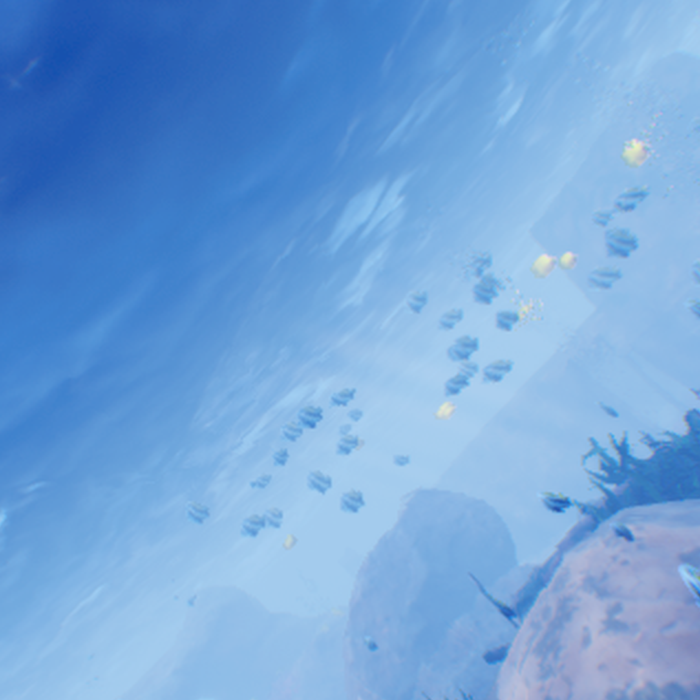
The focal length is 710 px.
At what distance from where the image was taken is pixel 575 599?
8.70 meters

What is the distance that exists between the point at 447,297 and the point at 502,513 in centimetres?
1374

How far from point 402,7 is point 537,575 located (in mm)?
11359

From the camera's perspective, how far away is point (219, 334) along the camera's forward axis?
19.7 meters

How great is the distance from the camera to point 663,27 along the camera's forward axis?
3609 centimetres

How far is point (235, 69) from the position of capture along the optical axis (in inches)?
481

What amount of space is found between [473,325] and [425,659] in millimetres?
47187

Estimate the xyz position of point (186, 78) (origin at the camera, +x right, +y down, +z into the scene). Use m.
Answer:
(-2.62, -4.16, 11.34)

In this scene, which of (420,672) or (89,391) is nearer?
(89,391)

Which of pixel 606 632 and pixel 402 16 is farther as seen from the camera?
pixel 402 16

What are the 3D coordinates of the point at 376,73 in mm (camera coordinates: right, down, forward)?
(440, -5891, 16426)

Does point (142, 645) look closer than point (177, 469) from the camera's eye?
No

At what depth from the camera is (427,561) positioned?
22431 mm

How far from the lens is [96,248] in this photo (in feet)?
40.5

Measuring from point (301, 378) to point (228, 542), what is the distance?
21888 millimetres

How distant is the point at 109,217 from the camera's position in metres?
12.1

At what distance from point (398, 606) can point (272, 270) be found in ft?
34.7

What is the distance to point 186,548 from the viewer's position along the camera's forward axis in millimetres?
37805

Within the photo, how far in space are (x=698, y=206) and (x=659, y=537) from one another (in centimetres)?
2456

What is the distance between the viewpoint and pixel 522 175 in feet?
116

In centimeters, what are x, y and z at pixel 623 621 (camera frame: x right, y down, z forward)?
(296, 303, 790)

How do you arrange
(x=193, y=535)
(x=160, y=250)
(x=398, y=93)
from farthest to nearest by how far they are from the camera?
(x=193, y=535) → (x=398, y=93) → (x=160, y=250)

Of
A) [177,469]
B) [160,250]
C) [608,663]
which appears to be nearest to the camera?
[608,663]
